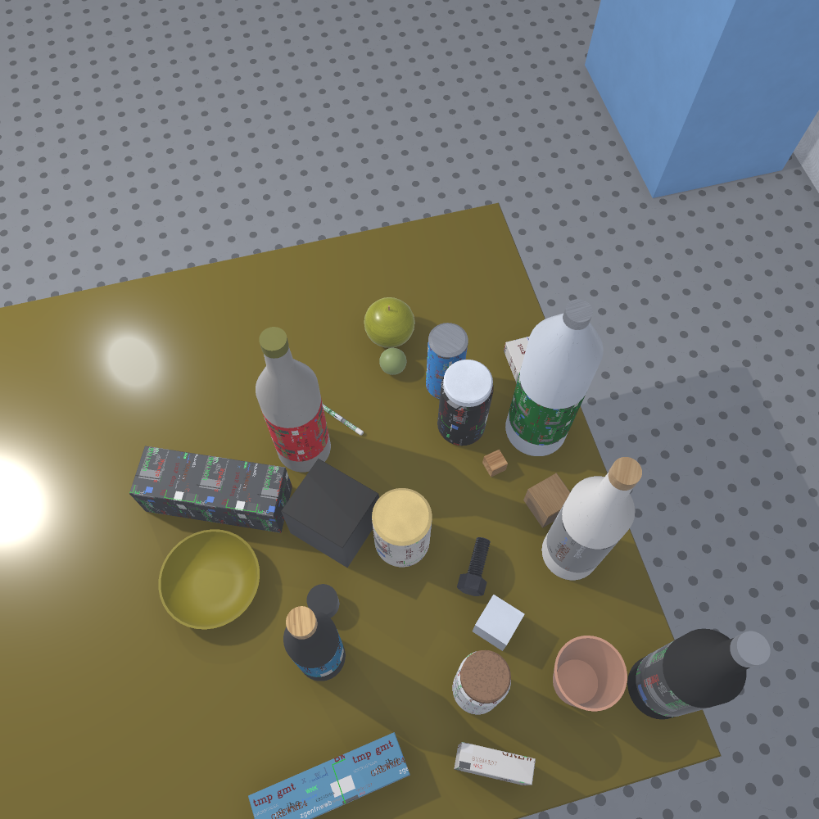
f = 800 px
> How far from the camera would you say the jar located at [464, 402] is? (in mm)
about 1012 millimeters
> I'm wondering how far the box located at [495, 764] is from the jar located at [464, 402]. (in mm)
about 424 millimeters
> How far does the camera sit from the spot at [613, 475]? (in mm)
about 796 millimeters
> Tell me how far into the scene the cup located at [590, 673] sits, measured from the camera. (in mm)
about 999 millimeters
> how far the spot at [302, 237] from the cup located at [590, 673]
(in mm)
about 1406 millimeters
> Tell me how far into the scene the bottle located at [314, 644] sits, measured from the camera. (in mm)
about 844 millimeters
> Which is the more distant of the box located at [495, 764] and the spot at [545, 495]?
the spot at [545, 495]
> Judge whether the spot at [555, 567] lies more than 2000 millimeters away from the camera. True or false?
false
